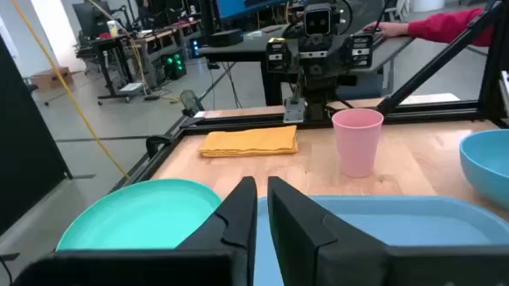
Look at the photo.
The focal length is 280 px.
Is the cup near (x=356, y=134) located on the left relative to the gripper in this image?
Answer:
no
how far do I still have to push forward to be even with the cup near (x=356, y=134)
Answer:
33.9 centimetres
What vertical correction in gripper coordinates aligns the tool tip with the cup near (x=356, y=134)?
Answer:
down: 9.9 centimetres
